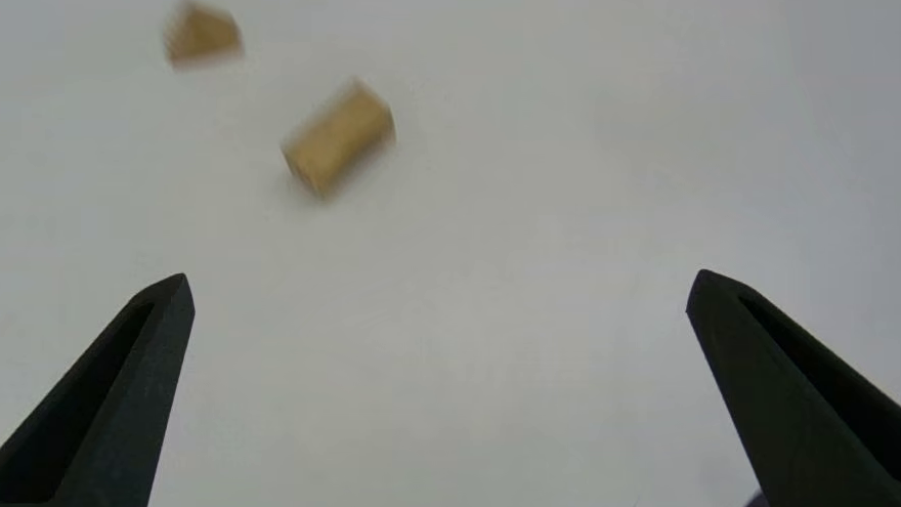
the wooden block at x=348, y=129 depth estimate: 368 mm
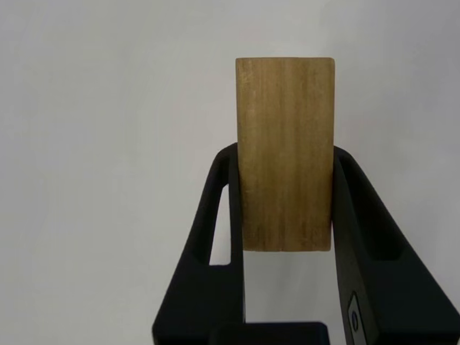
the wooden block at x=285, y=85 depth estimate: 100 mm
